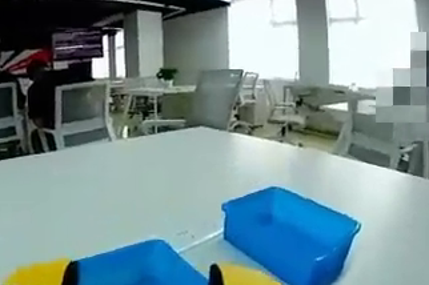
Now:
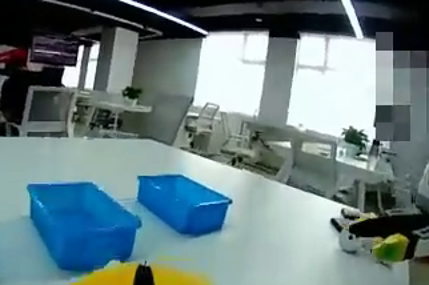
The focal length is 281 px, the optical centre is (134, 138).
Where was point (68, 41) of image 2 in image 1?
[88, 32]
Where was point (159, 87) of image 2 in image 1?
[193, 64]
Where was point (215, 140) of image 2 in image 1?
[259, 110]
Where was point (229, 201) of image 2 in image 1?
[358, 228]
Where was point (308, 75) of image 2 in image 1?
[342, 28]
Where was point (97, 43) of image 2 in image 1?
[121, 30]
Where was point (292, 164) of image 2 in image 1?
[351, 128]
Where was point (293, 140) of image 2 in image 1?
[349, 102]
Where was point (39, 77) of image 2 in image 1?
[66, 75]
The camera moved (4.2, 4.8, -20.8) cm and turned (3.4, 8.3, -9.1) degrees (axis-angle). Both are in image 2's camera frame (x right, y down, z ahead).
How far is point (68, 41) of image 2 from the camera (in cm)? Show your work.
Same point in image 1: (88, 32)
Lens distortion: too large to triangulate
Estimated depth ≈ 324.4 cm
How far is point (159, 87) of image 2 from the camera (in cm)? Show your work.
Same point in image 1: (193, 64)
Lens distortion: small
Corrected for the turn = (193, 64) rotated by (-3.4, -8.3, 9.1) degrees = (160, 90)
Shift in y = 90 - 87 = 3 px, too small to triangulate
Estimated depth ≈ 570.5 cm
